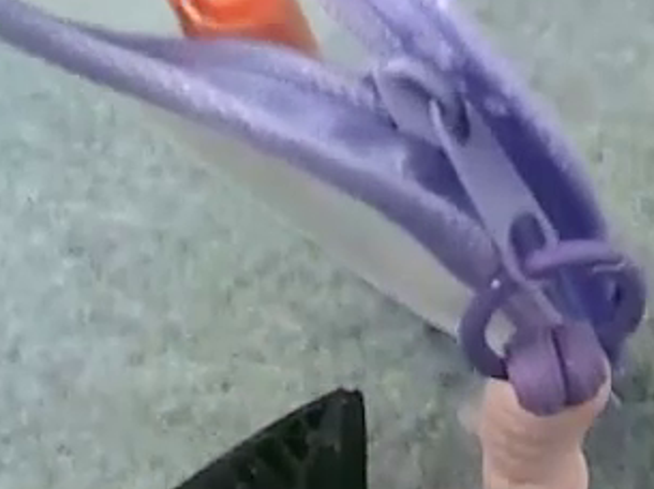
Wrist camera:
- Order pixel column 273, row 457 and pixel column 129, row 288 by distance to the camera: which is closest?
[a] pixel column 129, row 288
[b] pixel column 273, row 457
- b
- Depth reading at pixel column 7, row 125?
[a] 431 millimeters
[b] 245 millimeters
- a
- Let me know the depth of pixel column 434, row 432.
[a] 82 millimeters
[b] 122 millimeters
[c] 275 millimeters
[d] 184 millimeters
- c
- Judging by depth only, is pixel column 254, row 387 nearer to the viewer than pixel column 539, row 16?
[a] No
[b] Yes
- b
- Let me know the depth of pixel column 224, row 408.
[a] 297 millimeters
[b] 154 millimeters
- a
